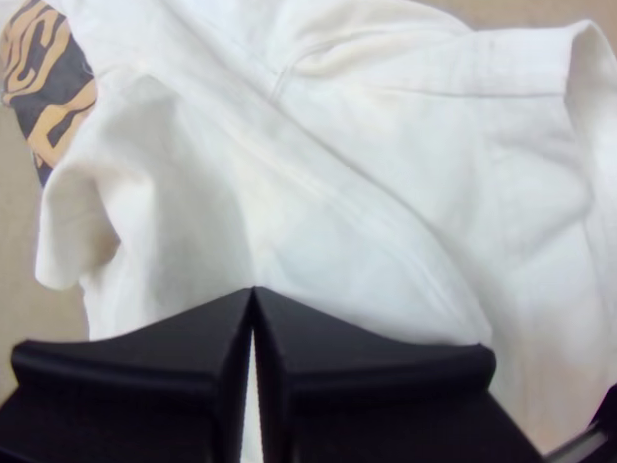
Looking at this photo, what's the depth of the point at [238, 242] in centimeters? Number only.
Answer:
11.0
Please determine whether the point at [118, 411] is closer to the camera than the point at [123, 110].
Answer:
Yep.
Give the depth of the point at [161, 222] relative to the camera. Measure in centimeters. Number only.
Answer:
10.3
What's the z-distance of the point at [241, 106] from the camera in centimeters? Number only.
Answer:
10.9
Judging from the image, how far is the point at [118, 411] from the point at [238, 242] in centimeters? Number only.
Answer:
7.8
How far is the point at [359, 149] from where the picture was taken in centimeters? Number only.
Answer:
10.9
